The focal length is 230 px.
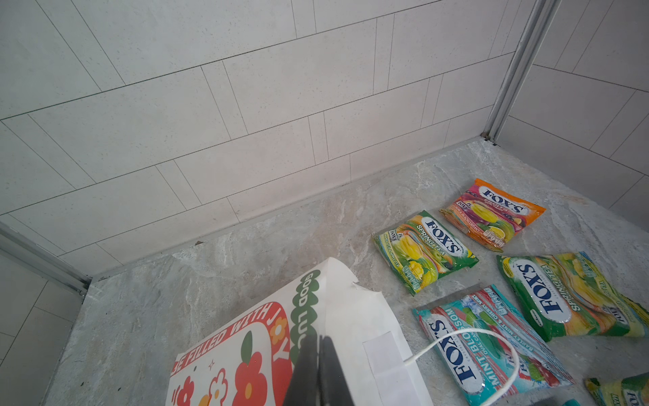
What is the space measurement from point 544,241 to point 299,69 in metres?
0.567

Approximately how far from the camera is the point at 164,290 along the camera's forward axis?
49.0cm

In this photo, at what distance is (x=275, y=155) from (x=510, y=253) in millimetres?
518

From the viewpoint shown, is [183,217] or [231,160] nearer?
[231,160]

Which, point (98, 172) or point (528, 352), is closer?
point (528, 352)

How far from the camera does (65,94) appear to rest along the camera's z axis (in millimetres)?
351

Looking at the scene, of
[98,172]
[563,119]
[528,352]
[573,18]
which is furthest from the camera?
[563,119]

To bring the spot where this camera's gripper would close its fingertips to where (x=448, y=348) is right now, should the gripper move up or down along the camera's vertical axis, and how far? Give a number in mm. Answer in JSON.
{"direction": "down", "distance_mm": 123}

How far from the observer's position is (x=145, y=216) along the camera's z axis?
51.8 centimetres

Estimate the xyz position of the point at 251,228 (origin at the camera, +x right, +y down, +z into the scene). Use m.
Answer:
(-0.157, 0.028, 0.569)

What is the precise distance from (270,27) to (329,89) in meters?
0.150

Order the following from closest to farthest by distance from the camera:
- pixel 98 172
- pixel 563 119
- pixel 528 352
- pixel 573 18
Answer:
pixel 528 352 < pixel 98 172 < pixel 573 18 < pixel 563 119

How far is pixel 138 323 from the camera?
44.7 centimetres

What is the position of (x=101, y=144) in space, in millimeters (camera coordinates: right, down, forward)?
(-381, -122, 407)

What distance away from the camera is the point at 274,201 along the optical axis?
2.015 ft

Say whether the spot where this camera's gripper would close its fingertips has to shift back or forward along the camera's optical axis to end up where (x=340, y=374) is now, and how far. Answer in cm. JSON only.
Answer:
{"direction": "back", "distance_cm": 2.8}

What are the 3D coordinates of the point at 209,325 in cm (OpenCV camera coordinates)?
(-19.6, 19.0, 42.5)

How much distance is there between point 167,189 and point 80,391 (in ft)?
1.180

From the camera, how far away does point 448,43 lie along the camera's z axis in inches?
19.65

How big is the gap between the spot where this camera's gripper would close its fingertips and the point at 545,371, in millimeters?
390

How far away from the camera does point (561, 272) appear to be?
36.8 cm

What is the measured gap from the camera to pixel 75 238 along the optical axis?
0.491 m

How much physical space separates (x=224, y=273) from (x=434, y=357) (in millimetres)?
415

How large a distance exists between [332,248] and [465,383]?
28.9cm

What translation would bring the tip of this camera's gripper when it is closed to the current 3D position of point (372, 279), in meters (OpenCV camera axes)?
(0.114, 0.063, 0.341)

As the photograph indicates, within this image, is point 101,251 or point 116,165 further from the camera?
point 101,251

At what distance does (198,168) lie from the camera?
1.616 feet
